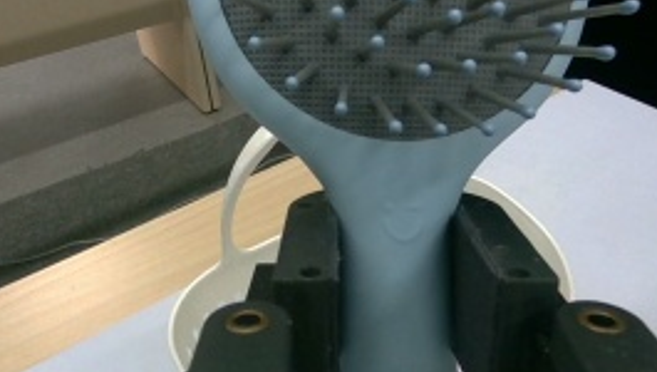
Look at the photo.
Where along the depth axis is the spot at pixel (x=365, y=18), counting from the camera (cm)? 8.3 centimeters
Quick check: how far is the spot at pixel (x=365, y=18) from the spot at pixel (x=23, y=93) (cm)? 226.9 centimeters
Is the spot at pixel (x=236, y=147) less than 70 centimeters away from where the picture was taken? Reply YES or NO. NO
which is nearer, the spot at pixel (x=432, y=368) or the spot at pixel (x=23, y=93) the spot at pixel (x=432, y=368)
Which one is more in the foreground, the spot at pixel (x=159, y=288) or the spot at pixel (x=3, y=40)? the spot at pixel (x=159, y=288)
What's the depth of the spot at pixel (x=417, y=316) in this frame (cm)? 9.1 centimeters
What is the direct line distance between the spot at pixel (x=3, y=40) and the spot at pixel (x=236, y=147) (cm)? 67.6 centimeters
